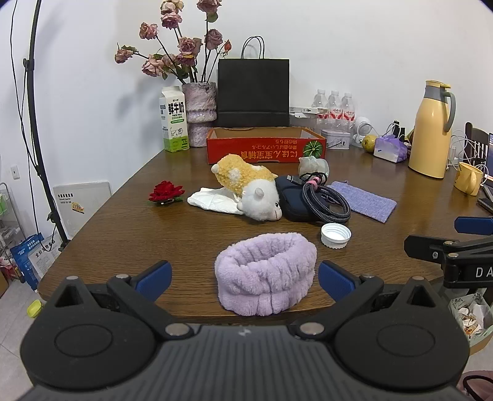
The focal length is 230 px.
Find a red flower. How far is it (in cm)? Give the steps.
Location: (166, 191)
Edge pixels: (162, 205), (171, 182)
Apparent span = sqrt((171 - 162)**2 + (205 - 182)**2) = 25 px
Real span ~ 4.4 cm
Distance from the camera = focal length * real span / apparent span = 230 * 4.4 / 25 = 40.5 cm
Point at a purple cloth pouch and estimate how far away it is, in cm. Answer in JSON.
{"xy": [364, 200], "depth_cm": 39.4}
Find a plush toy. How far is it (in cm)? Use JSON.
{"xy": [250, 190], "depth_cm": 32.9}
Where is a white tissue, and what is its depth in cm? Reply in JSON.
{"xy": [213, 200], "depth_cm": 38.4}
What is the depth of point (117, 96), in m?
0.81
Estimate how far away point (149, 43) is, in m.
0.72
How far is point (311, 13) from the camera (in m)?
0.68
